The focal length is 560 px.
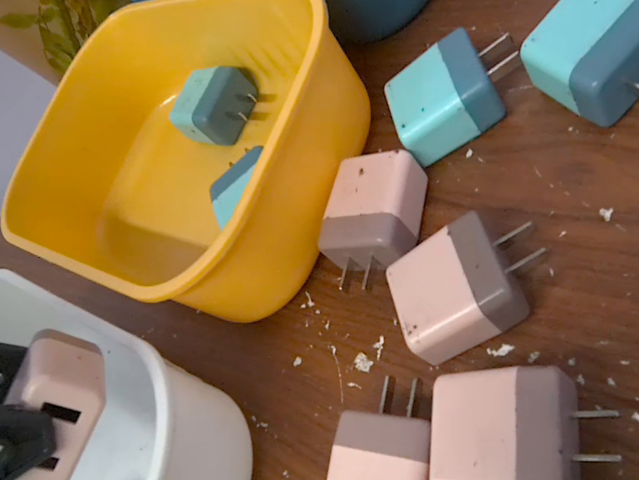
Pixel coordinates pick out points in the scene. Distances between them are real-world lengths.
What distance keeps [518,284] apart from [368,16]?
6.88 inches

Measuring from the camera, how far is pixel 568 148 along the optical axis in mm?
245

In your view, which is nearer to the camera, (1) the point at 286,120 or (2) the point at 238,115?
(1) the point at 286,120

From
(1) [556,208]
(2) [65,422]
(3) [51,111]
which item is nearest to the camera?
(2) [65,422]

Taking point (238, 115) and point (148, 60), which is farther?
point (148, 60)

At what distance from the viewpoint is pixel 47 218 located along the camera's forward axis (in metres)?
0.418

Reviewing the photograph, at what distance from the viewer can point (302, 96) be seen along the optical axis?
262mm

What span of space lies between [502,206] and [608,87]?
0.061 meters

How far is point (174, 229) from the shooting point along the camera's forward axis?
399 millimetres

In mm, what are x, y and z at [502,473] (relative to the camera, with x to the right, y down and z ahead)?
(60, 71, 171)

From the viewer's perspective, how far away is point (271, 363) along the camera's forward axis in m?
0.291

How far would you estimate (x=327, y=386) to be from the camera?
0.263 meters

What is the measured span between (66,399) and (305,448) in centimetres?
10.4

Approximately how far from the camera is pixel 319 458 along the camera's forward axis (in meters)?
0.247

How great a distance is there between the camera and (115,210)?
44.6cm

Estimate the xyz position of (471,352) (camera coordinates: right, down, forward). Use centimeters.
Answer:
(6.5, 4.5, 22.7)

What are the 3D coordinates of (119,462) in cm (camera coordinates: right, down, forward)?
(-11.5, 12.2, 32.4)

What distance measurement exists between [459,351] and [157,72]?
1.034ft

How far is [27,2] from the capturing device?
0.444 m

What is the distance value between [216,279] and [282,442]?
80 mm

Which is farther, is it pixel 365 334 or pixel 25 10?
pixel 25 10

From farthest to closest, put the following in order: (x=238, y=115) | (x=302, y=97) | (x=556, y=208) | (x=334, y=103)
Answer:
(x=238, y=115), (x=334, y=103), (x=302, y=97), (x=556, y=208)

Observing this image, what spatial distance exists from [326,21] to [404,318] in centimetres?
13.7
